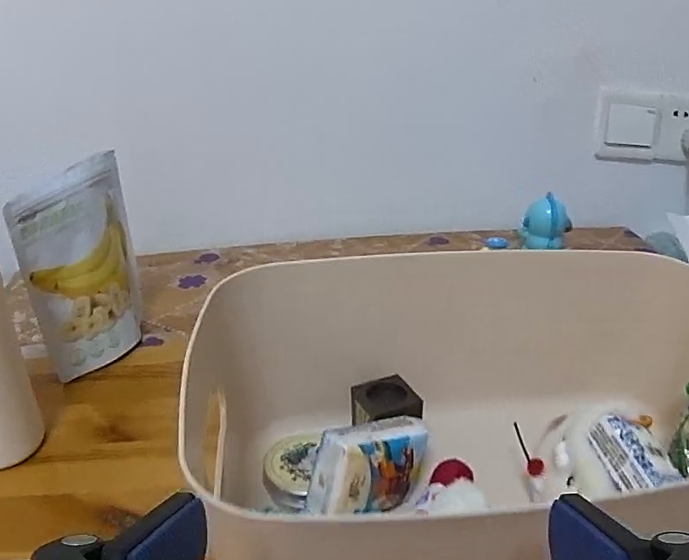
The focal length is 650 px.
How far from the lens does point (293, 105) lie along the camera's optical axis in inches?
26.08

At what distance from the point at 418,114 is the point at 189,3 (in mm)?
270

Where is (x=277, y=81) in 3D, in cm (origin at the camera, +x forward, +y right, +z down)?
(65.0, -7.0, -20.5)

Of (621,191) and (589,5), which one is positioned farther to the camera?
(621,191)

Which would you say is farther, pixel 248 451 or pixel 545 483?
pixel 248 451

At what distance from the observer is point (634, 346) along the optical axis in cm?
40.3

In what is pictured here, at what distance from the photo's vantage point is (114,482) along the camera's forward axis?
0.374 m

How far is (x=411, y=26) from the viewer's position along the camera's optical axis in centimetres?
64.6

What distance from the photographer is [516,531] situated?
19.8 cm

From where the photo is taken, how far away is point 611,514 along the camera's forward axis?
7.81 inches

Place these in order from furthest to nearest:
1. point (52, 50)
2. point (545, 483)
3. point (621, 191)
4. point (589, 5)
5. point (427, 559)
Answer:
point (621, 191) > point (589, 5) > point (52, 50) > point (545, 483) > point (427, 559)

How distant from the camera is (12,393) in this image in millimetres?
374

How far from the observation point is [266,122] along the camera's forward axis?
666 millimetres

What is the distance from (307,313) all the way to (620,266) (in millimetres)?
198

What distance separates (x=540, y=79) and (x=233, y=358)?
20.06 inches

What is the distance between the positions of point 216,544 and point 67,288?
309 millimetres

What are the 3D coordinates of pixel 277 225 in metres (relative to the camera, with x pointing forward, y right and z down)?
(0.716, -0.074, -0.060)

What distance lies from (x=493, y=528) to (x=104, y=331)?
0.380 m

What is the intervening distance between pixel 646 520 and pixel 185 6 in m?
0.599

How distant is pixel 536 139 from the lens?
0.719 metres

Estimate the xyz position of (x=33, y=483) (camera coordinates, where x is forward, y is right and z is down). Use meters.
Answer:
(0.372, -0.203, 0.126)

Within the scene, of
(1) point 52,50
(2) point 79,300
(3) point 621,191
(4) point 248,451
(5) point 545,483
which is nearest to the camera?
(5) point 545,483
